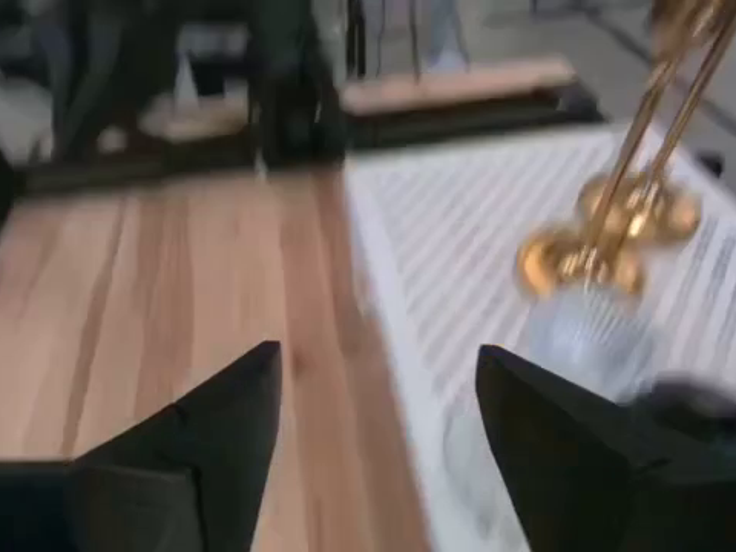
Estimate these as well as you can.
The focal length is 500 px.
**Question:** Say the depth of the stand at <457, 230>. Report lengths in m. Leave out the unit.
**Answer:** 0.308

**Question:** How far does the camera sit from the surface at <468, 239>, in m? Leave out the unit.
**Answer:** 0.303

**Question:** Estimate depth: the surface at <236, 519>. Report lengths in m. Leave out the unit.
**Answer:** 0.074

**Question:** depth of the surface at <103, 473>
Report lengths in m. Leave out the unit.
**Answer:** 0.037

